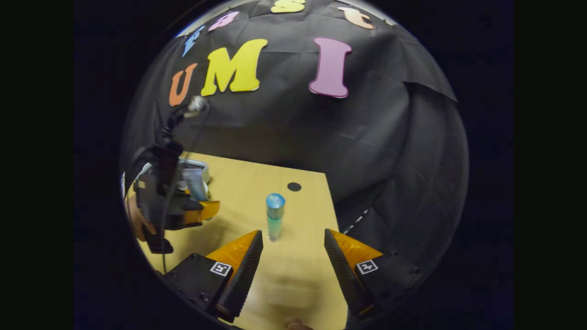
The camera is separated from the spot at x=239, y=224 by 40.9 cm.
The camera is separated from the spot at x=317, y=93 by 52.5 cm.
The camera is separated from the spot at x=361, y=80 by 48.6 cm.
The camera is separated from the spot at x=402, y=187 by 66.7 cm.
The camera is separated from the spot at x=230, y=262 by 8.2 cm.
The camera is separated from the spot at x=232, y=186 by 56.1 cm.
